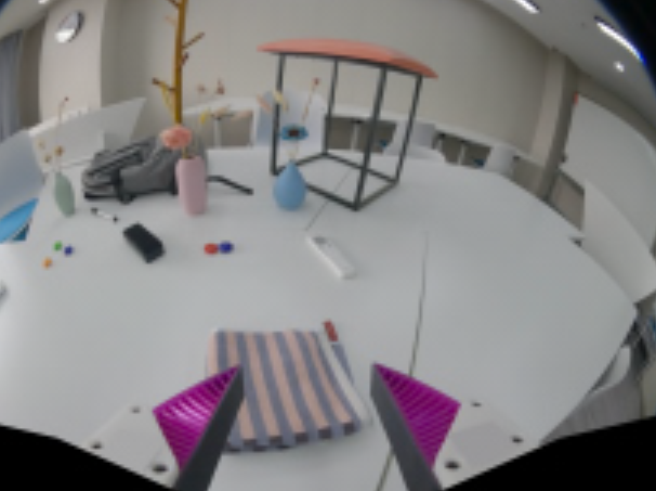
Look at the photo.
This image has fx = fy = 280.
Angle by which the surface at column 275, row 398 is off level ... 6 degrees
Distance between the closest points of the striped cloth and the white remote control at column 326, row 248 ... 150 millimeters
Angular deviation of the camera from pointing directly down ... 55 degrees
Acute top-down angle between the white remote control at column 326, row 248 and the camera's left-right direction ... 57 degrees
